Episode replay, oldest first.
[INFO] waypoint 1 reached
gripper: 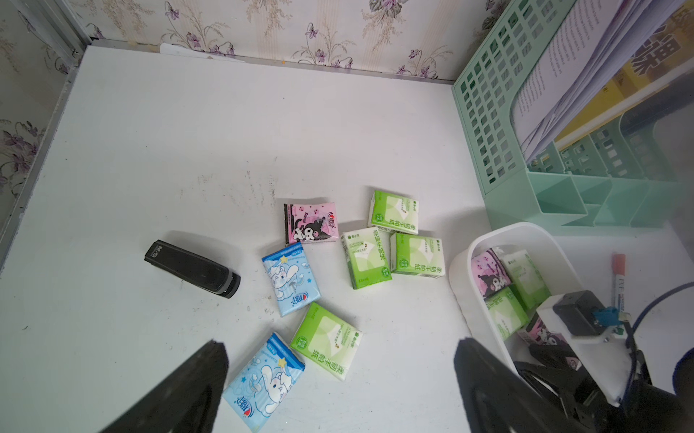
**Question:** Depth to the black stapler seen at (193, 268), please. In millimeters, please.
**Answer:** Around 277mm.

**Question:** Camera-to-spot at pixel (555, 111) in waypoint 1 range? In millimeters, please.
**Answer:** It's roughly 314mm from the lens.

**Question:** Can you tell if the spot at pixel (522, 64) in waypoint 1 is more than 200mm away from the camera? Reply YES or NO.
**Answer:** YES.

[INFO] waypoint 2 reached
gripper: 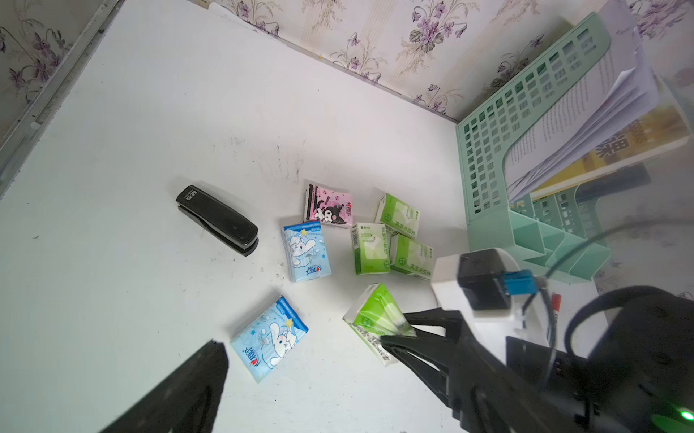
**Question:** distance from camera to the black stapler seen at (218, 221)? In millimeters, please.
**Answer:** I'd say 290mm.

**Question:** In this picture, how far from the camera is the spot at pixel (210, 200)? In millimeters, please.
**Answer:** Somewhere near 297mm.

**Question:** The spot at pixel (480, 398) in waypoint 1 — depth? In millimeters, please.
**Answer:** Its depth is about 81mm.

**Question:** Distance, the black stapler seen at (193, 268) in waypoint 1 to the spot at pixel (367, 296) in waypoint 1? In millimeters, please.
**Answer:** About 220mm apart.

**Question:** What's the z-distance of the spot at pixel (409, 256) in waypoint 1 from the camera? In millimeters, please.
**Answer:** 344mm or so.

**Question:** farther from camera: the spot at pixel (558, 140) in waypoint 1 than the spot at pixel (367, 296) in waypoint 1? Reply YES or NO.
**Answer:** YES.

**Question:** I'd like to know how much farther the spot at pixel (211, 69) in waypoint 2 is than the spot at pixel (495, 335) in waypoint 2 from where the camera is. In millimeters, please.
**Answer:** The spot at pixel (211, 69) in waypoint 2 sits 224mm further back.

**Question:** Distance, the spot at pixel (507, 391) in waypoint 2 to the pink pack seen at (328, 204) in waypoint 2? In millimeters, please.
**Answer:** It comes to 314mm.

